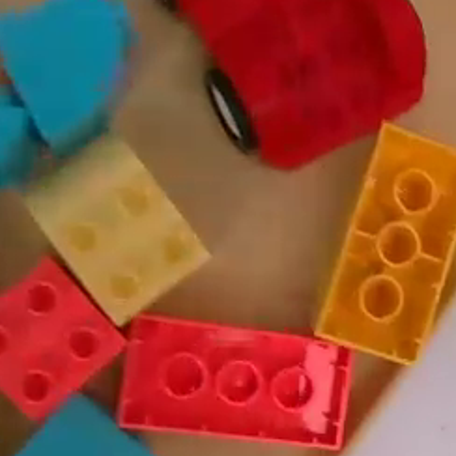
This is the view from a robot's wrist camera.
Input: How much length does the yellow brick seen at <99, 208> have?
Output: 4.4 cm
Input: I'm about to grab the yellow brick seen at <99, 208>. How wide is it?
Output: 3.1 cm
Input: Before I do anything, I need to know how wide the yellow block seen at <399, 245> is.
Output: 3.1 cm
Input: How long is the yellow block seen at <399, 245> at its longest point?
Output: 6.4 cm
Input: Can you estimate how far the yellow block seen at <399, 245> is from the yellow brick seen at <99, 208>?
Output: 8.4 cm
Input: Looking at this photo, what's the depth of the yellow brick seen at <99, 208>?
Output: 19.6 cm
